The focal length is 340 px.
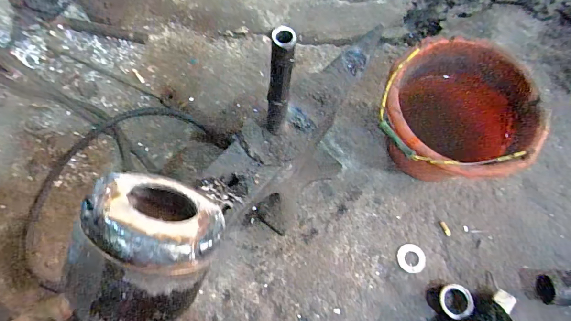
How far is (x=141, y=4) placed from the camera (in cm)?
88.1

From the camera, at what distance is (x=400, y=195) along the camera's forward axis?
0.738 metres

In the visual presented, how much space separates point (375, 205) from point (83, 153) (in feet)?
2.111

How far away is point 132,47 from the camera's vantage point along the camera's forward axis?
855 mm

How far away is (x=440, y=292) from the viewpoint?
638 millimetres

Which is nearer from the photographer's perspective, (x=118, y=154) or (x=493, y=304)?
(x=493, y=304)

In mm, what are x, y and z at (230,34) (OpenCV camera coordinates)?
(-145, -332, 892)

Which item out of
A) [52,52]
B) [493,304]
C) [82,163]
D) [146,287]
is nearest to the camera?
[146,287]

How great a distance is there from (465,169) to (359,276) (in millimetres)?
286

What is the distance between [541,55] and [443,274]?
2.518ft

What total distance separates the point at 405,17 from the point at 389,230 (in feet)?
2.005

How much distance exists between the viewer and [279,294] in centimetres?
65.2

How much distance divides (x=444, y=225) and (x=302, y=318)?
13.79 inches

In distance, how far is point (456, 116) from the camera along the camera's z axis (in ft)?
2.367

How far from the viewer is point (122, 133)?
758 mm

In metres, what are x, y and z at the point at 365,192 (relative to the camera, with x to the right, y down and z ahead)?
(0.173, 0.070, 0.732)

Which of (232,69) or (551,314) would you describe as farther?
(232,69)

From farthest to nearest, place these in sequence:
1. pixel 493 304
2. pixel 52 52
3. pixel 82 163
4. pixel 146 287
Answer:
pixel 52 52
pixel 82 163
pixel 493 304
pixel 146 287

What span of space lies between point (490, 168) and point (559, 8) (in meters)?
0.790

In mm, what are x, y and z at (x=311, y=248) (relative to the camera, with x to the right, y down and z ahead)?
(53, 179, 687)

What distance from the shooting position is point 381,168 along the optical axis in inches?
29.87

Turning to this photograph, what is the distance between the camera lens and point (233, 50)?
34.29 inches
